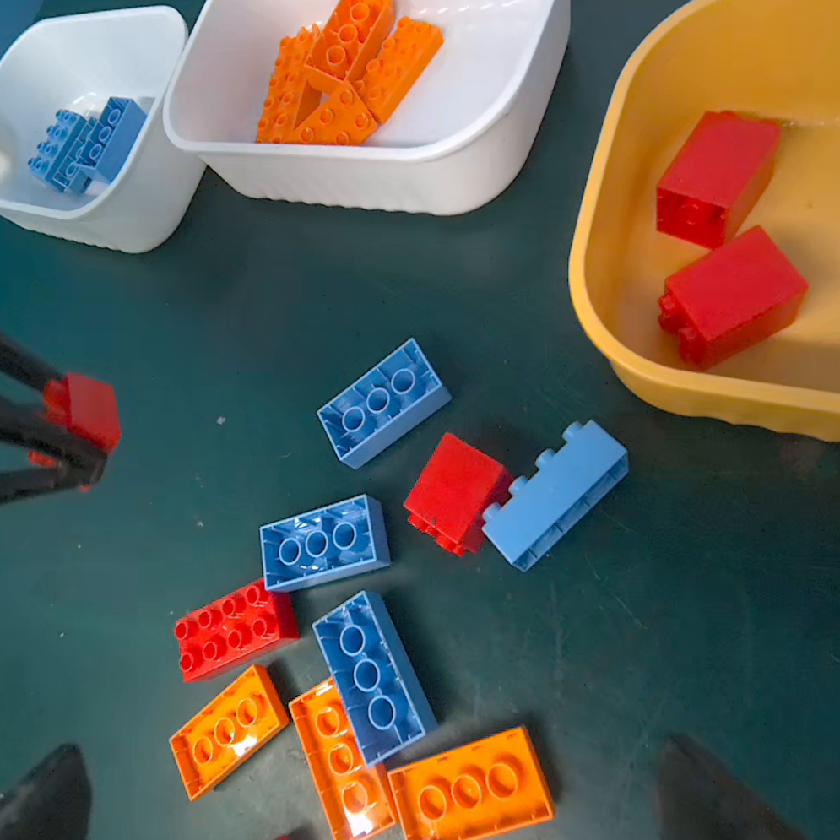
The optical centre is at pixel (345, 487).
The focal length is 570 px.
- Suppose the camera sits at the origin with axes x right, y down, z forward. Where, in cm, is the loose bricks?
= 5.1, 13.1, 24.4
